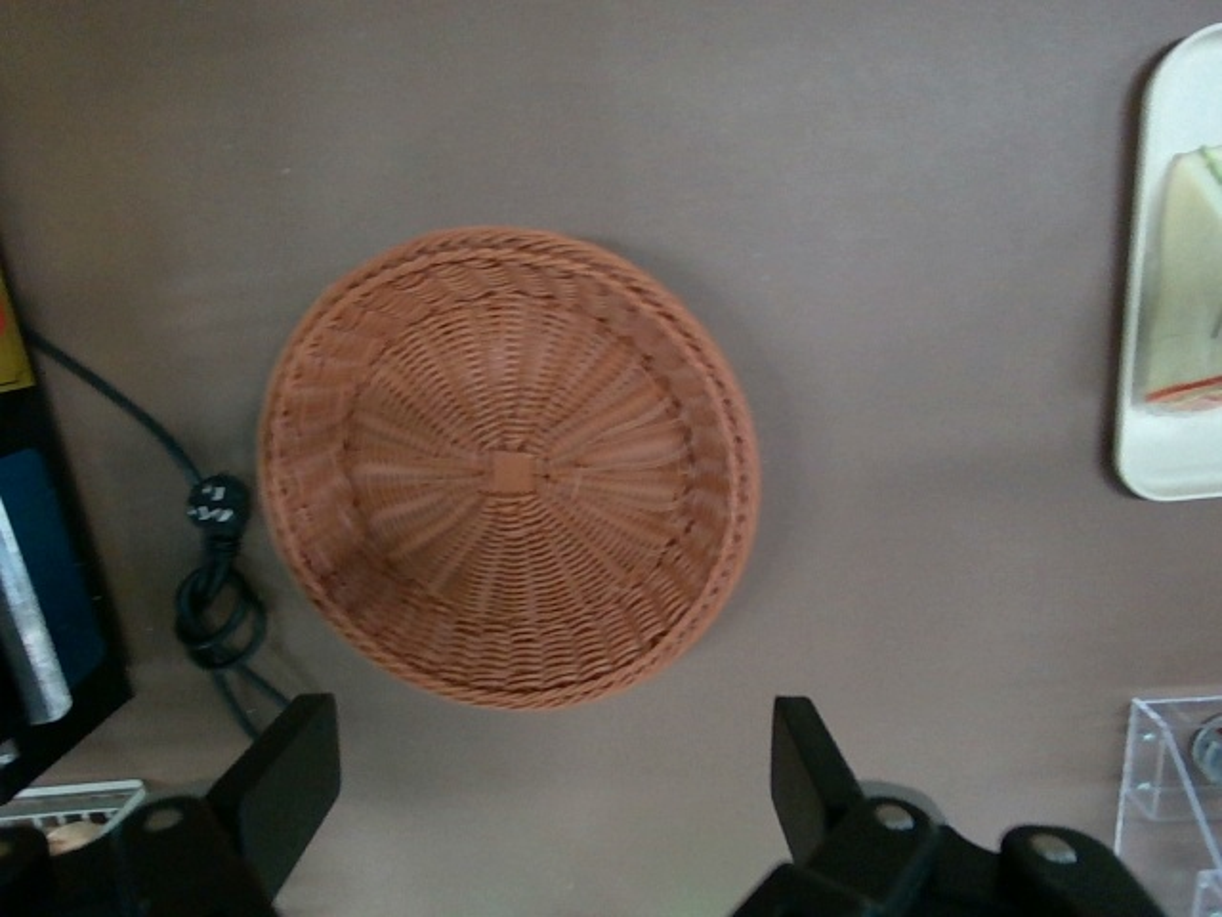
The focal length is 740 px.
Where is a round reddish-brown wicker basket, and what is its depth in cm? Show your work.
Pixel: (510, 467)
Edge pixels: (262, 468), (757, 468)
Span in pixels = 757 - 262 = 495 px
Real span ~ 28.9 cm
Distance from the camera = focal length * real span / span in pixels = 740 * 28.9 / 495 = 43.2 cm
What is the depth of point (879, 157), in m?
0.42
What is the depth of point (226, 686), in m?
0.54
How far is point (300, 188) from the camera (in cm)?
44.1
